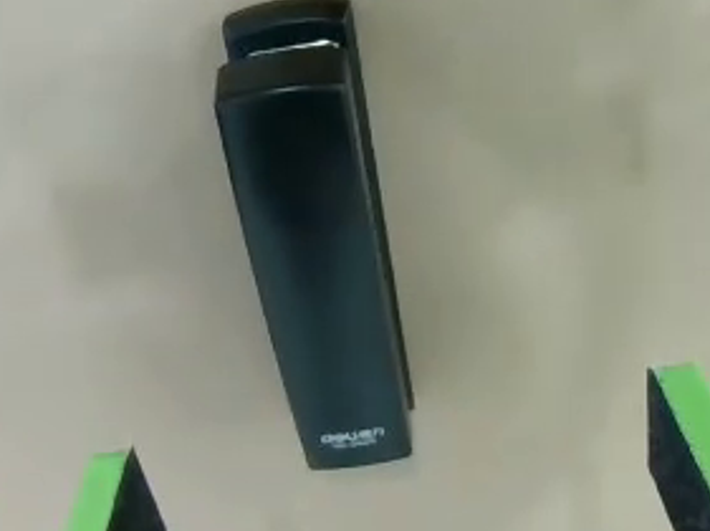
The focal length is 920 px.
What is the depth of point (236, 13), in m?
0.23
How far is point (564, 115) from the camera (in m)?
0.24
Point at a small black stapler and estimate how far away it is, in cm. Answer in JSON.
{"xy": [317, 238], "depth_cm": 19.3}
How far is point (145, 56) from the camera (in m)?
0.23
